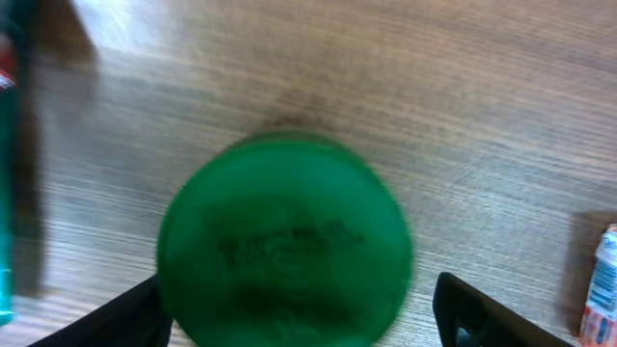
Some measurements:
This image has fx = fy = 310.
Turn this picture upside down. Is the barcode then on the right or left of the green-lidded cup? Left
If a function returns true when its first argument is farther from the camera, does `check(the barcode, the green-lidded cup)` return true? Yes
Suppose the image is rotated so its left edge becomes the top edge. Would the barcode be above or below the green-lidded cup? Below
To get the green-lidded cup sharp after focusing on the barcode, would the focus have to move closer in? Yes
